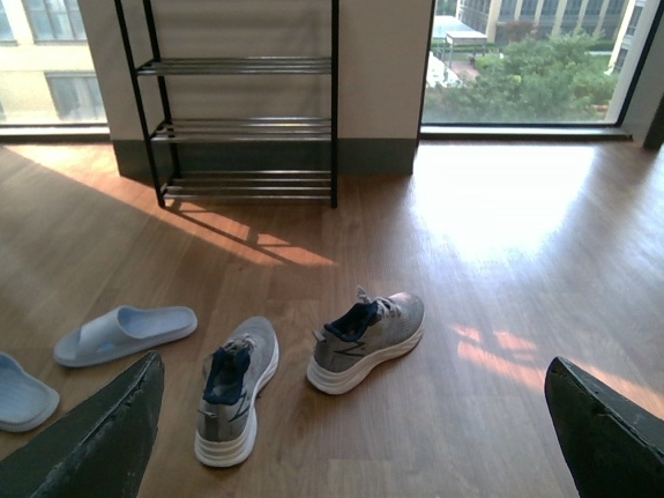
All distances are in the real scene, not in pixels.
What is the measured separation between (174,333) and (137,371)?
789 millimetres

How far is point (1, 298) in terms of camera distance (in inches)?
36.31

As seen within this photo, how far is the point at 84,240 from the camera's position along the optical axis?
112.3 centimetres

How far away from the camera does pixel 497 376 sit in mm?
767

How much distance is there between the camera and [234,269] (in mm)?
1020

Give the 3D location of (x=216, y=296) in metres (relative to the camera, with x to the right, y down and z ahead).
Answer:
(-0.237, 0.097, 0.935)

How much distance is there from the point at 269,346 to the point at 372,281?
0.303 metres

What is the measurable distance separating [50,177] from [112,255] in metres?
0.610

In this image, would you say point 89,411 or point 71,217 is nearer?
point 89,411

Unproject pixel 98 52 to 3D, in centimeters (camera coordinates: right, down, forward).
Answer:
(-68.0, -57.3, 133.0)

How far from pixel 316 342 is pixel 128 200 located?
0.850m

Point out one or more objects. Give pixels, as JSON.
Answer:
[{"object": "shoe rack", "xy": [244, 128]}]

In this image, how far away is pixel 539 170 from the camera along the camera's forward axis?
152.8 cm

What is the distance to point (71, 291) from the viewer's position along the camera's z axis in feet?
3.105

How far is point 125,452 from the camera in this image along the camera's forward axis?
8.0 centimetres

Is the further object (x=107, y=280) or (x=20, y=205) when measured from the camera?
(x=20, y=205)

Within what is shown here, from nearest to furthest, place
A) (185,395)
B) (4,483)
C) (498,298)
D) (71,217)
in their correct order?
(4,483) < (185,395) < (498,298) < (71,217)

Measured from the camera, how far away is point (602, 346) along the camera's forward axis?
2.725ft
